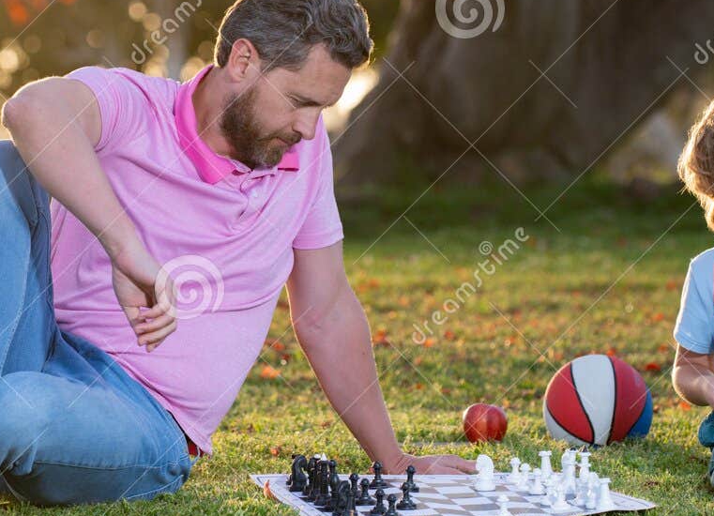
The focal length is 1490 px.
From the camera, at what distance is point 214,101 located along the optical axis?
3.98 meters

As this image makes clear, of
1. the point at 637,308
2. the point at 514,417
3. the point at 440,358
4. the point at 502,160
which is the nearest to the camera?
the point at 514,417

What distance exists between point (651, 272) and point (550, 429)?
16.5ft

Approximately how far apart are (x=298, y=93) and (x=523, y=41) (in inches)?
392

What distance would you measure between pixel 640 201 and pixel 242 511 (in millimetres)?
10134

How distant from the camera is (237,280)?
414cm

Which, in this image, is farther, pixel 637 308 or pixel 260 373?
pixel 637 308

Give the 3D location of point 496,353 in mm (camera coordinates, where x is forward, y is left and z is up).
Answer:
(7288, -680, -461)

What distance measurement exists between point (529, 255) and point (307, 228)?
695cm

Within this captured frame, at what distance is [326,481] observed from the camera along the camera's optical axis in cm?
405

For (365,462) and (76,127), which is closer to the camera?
(76,127)

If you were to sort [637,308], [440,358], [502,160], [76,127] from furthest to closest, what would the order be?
[502,160]
[637,308]
[440,358]
[76,127]

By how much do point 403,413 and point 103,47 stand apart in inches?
935

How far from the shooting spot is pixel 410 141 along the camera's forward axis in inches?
560

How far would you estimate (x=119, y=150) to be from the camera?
3.99 meters

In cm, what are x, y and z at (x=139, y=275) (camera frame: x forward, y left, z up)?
(358, 52, -4)

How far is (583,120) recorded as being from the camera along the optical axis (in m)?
14.2

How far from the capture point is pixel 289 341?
25.3ft

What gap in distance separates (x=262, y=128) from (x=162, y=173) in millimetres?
308

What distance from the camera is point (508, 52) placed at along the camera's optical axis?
1359 cm

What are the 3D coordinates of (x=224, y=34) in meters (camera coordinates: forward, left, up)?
(3.94, 0.35, 0.60)

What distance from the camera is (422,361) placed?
702cm

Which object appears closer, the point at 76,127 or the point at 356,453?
the point at 76,127
